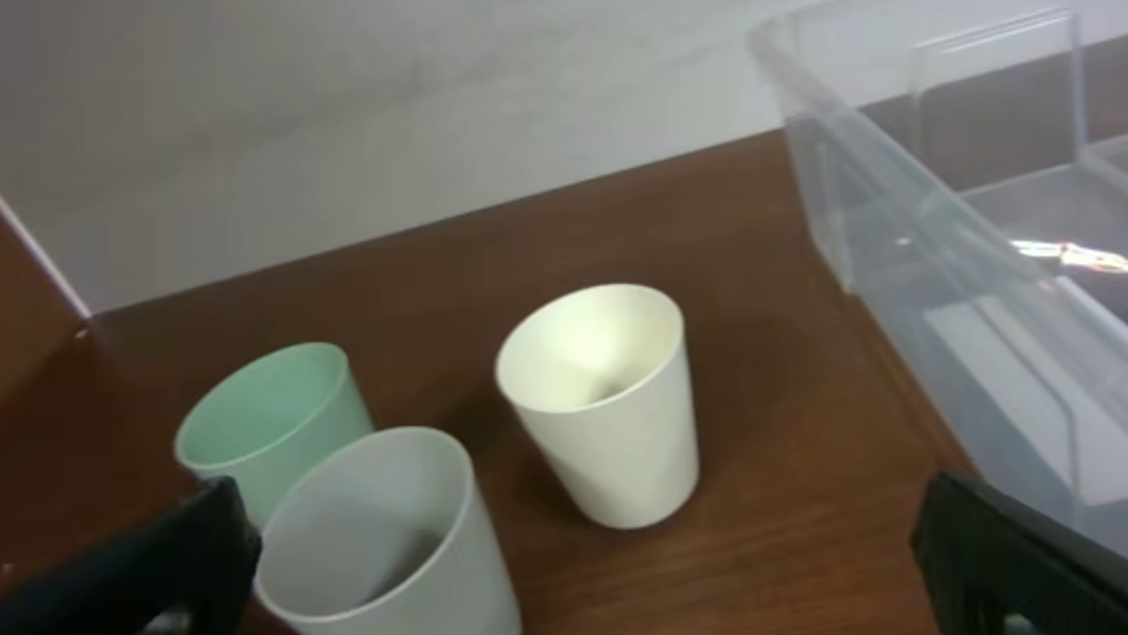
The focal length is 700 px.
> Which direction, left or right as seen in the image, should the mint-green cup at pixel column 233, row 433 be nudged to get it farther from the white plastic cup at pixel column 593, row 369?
Left.
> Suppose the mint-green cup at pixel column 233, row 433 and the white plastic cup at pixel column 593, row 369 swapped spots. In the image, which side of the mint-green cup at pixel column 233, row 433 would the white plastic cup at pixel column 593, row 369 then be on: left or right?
Left.
